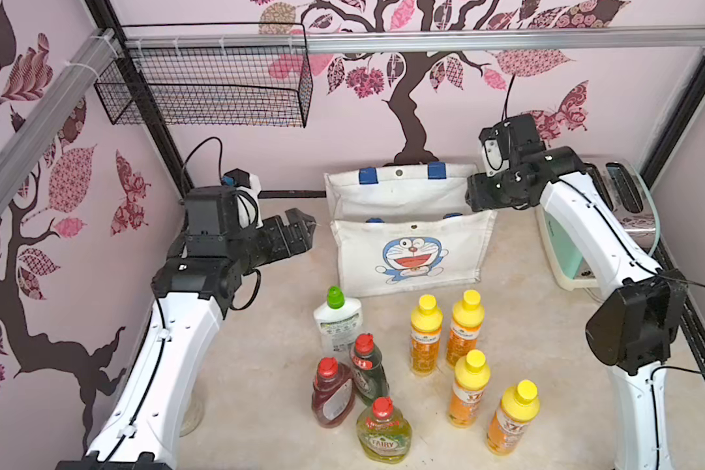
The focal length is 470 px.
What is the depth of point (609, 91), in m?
1.096
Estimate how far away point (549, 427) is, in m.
0.859
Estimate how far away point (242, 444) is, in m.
0.851
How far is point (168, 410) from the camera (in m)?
0.443
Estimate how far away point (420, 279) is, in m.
1.042
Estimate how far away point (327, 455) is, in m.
0.836
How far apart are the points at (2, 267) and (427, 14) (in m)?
0.833
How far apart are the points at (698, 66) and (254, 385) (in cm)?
112.9
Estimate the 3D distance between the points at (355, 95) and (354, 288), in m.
0.435
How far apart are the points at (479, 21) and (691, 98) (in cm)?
50.7
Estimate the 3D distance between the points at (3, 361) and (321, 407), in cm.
46.2
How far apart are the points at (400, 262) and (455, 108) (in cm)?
40.3
